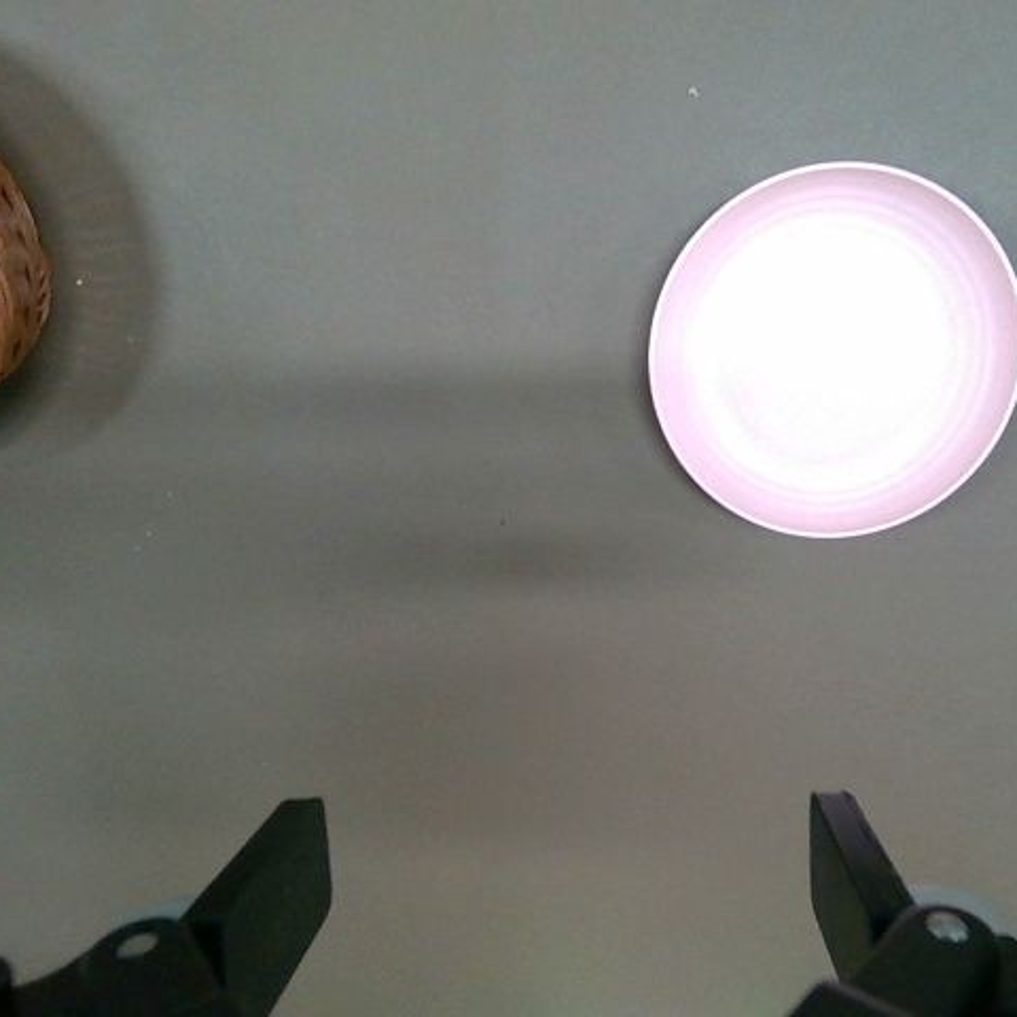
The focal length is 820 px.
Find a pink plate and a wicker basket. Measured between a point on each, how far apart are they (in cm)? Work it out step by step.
Pink plate: at (842, 340), depth ~ 44.5 cm
Wicker basket: at (5, 312), depth ~ 42.4 cm
Offset across the image ~ 44.2 cm
Depth offset = 44.5 - 42.4 = 2.1 cm
Distance = sqrt(offset across the image**2 + depth offset**2) = sqrt(44.2**2 + 2.1**2) = 44.2 cm
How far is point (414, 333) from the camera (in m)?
0.472
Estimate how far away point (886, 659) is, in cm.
49.7
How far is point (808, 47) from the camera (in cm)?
41.7
